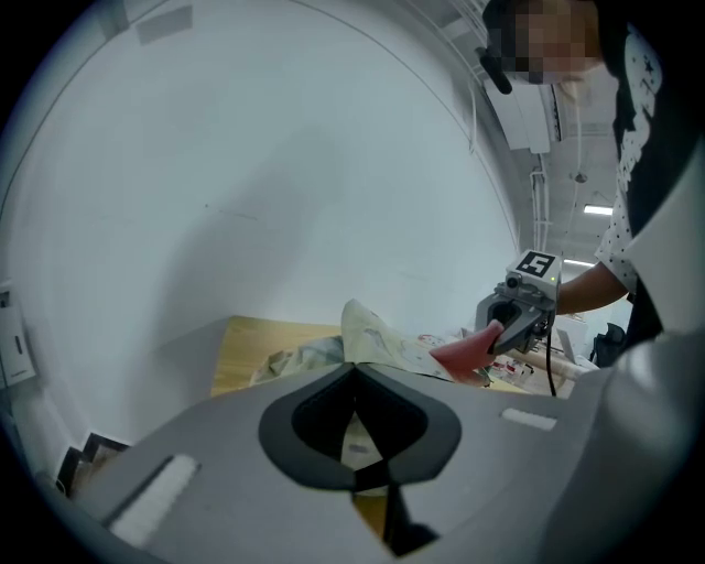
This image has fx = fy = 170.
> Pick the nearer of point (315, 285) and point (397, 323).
Point (315, 285)
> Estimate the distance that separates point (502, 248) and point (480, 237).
964 millimeters
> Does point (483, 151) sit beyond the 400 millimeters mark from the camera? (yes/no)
Yes
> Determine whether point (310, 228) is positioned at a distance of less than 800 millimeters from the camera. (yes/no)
Yes
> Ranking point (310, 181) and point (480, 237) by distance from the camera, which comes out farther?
Point (480, 237)
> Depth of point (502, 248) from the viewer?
1614 millimeters
